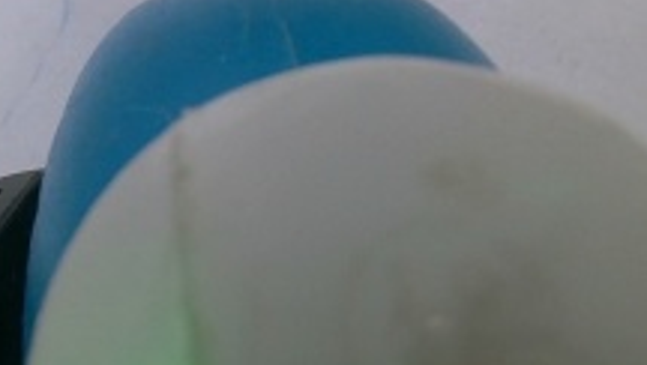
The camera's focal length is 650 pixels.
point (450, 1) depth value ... 24.8cm.
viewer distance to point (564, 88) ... 24.3cm.
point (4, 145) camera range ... 21.3cm.
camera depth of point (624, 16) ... 25.4cm.
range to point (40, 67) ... 22.2cm.
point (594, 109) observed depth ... 23.8cm.
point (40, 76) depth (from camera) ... 22.1cm.
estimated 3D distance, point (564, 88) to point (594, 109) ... 1.2cm.
